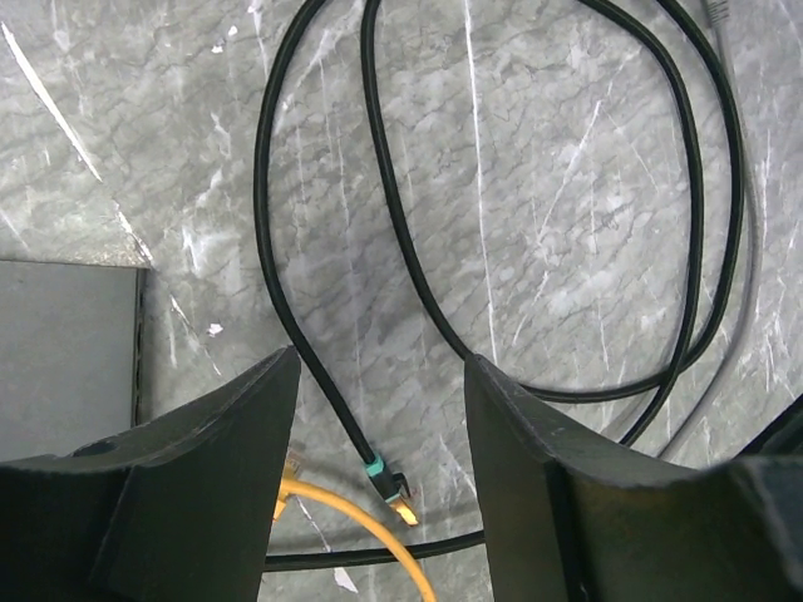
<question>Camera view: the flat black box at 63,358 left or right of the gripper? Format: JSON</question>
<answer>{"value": "left"}</answer>
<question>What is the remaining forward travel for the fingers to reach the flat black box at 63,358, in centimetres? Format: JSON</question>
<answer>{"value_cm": 1.4}</answer>
